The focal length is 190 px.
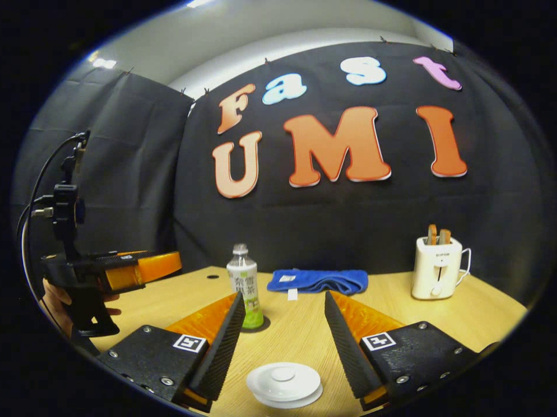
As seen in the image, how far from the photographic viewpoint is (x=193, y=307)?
1.388 feet

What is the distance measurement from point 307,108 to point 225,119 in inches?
19.17

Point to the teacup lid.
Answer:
[283, 380]

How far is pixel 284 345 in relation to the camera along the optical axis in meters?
0.25

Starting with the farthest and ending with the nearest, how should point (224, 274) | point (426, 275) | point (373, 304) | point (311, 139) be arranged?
point (224, 274) > point (311, 139) > point (373, 304) > point (426, 275)

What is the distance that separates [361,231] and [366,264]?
0.459ft

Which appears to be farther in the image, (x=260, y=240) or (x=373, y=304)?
(x=260, y=240)

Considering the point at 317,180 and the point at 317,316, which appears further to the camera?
the point at 317,180

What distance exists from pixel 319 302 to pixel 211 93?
150.5 cm

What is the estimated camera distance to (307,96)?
0.65 meters

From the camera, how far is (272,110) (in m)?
0.73

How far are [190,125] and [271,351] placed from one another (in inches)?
55.39

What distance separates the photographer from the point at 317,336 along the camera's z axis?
0.27 meters

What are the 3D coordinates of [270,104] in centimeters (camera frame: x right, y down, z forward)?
(-4.2, -55.9, 74.2)

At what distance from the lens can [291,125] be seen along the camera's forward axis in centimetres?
67.6

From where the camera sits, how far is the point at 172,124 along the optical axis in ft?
3.18

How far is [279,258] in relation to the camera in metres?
0.72

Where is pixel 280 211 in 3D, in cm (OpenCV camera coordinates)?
(0.8, 1.1, 70.4)
